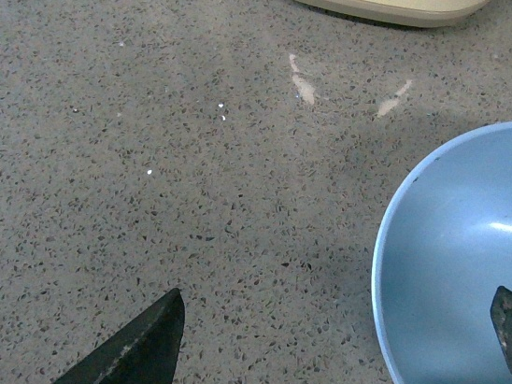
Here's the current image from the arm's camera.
How far would the fingers have to move in a straight line to touch the blue bowl @ <497, 209>? Answer in m. Digits only.
0.113

